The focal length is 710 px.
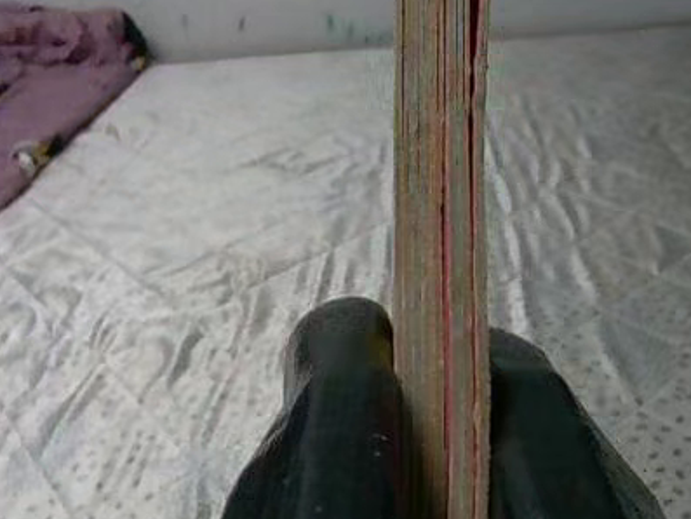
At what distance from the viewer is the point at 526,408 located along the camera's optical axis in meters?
0.067

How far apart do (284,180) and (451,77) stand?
0.945m

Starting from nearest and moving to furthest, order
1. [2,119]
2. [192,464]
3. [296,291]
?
[192,464], [296,291], [2,119]

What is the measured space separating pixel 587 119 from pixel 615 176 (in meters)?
0.198

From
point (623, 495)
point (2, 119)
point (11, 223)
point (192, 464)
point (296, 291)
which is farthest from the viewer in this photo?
point (2, 119)

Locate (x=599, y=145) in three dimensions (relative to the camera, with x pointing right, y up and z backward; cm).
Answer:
(36.2, 16.2, -100.8)

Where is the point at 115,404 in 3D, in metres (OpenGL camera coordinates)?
(-0.212, -0.134, -0.649)

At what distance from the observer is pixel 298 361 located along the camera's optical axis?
3.27 inches

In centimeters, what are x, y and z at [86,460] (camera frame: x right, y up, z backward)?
(-22.0, -17.1, -59.6)

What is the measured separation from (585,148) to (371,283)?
0.430 metres

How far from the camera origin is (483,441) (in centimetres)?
6.6

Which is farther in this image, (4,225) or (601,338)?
(4,225)

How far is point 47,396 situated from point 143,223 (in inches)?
12.89

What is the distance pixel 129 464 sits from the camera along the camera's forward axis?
58.5cm

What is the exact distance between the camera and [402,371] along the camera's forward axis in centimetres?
7.4

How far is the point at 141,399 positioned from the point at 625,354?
0.446 meters

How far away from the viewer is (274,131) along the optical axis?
1.172 m

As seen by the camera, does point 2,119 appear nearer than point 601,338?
No

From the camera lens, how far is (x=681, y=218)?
0.823 meters

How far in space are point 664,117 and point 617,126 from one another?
8.0 cm

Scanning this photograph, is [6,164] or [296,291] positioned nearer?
[296,291]

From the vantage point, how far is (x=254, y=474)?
6.6 centimetres

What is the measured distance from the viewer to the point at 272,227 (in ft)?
2.957
